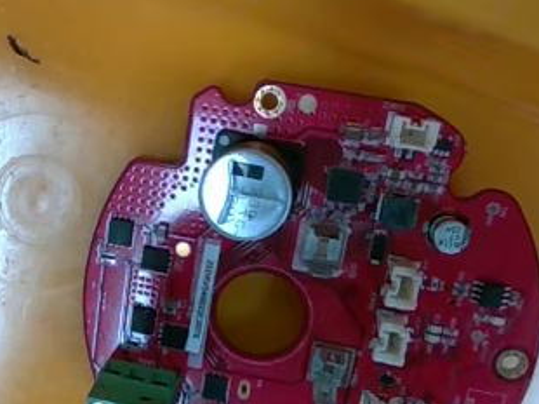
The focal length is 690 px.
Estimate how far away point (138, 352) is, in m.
0.145
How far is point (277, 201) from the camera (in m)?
0.116
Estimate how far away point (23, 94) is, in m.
0.135
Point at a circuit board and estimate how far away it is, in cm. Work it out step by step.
Position in the image: (416, 331)
Endpoints: (87, 276), (537, 347)
Span in pixels = sqrt((537 - 87)^2 + (347 - 276)^2) = 456 px
True span ≈ 9.0 cm
Distance from the camera = focal length * true span / span in pixels = 690 * 9.0 / 456 = 13.6 cm
